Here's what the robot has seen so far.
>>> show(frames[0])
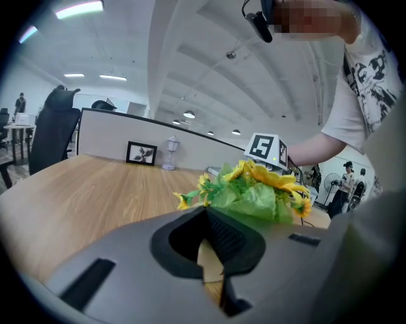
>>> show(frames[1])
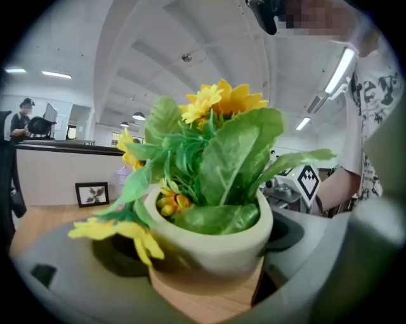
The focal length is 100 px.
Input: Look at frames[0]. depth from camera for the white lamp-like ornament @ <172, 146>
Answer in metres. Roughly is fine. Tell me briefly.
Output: 0.49 m or so.
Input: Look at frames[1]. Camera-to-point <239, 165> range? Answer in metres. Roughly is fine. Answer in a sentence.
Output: The depth is 0.08 m.
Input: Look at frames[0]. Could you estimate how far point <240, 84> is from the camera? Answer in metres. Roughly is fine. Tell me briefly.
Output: Looks like 2.73 m.
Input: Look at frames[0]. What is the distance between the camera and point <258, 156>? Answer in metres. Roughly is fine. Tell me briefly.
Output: Approximately 0.19 m.
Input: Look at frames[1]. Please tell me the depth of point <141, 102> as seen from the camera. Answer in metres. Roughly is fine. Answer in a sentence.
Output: That's 3.59 m.
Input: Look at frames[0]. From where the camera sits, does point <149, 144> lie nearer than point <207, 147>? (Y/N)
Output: Y
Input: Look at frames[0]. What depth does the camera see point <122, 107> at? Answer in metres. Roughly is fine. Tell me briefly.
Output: Roughly 3.10 m from the viewpoint.
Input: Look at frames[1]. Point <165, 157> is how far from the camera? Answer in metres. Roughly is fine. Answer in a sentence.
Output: I'd estimate 0.09 m.
